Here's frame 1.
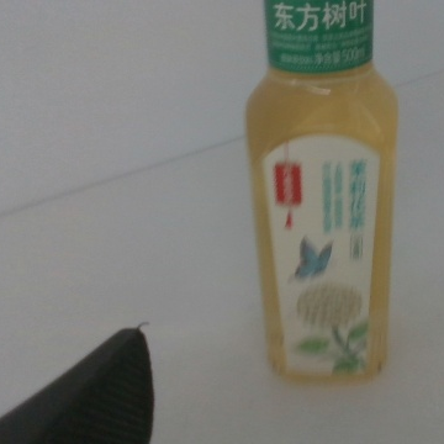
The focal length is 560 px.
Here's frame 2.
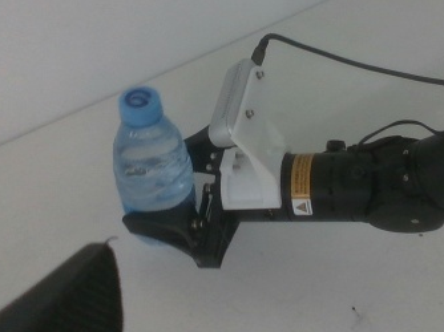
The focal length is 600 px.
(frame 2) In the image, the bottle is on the left.
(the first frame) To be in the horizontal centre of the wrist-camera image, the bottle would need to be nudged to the left.
